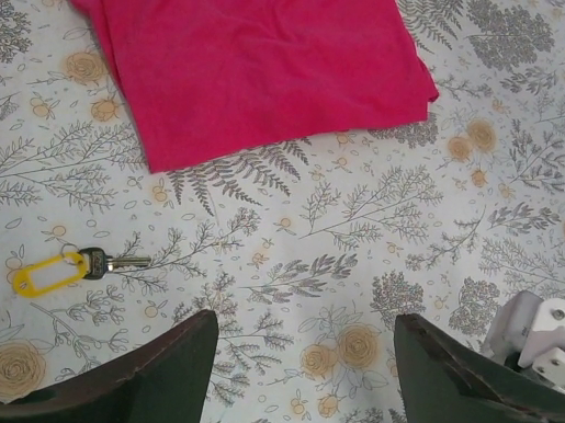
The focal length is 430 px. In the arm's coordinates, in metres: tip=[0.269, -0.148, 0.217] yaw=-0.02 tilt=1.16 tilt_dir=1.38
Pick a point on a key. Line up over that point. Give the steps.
Key: at (100, 263)
Spot straight below the gripper: (214, 353)
Error right in the image ≈ -0.088 m
Error up in the image ≈ 0.063 m
Image right, in the arm's axes = (cos(yaw), sin(yaw)) = (cos(-0.02), sin(-0.02)) = (1.000, -0.020)
Image up, in the arm's axes = (-sin(yaw), cos(yaw)) = (0.020, 1.000)
Move = error right × image right + error up × image up = -0.088 × (1.000, -0.020) + 0.063 × (0.020, 1.000) = (-0.087, 0.065) m
Goal = tip + move = (0.269, -0.148) + (-0.087, 0.065) = (0.182, -0.083) m
Distance to move = √((-0.087)² + 0.065²) = 0.109 m
Lined up already (within 0.02 m)? 0.109 ≥ 0.02, so no
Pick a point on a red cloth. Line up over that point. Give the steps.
Red cloth: at (219, 77)
Spot straight below the gripper: (214, 353)
Error right in the image ≈ -0.014 m
Error up in the image ≈ 0.230 m
Image right, in the arm's axes = (cos(yaw), sin(yaw)) = (cos(-0.02), sin(-0.02)) = (1.000, -0.020)
Image up, in the arm's axes = (-sin(yaw), cos(yaw)) = (0.020, 1.000)
Move = error right × image right + error up × image up = -0.014 × (1.000, -0.020) + 0.230 × (0.020, 1.000) = (-0.009, 0.230) m
Goal = tip + move = (0.269, -0.148) + (-0.009, 0.230) = (0.260, 0.082) m
Distance to move = √((-0.009)² + 0.230²) = 0.230 m
Lined up already (within 0.02 m)? 0.230 ≥ 0.02, so no
